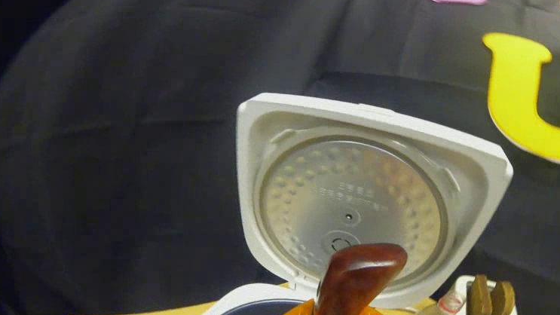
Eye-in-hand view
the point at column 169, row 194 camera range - 633 mm
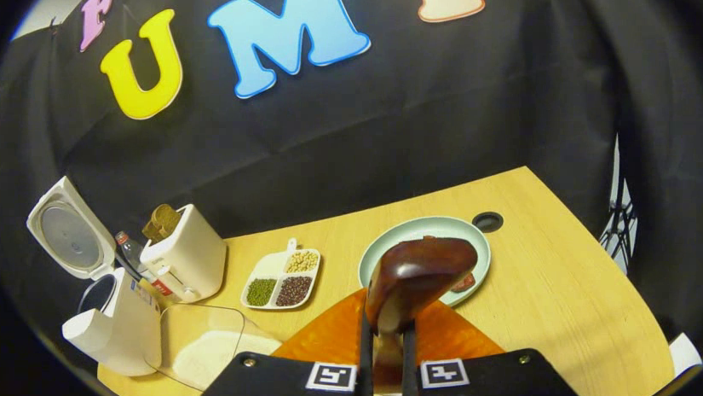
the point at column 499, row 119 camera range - 532 mm
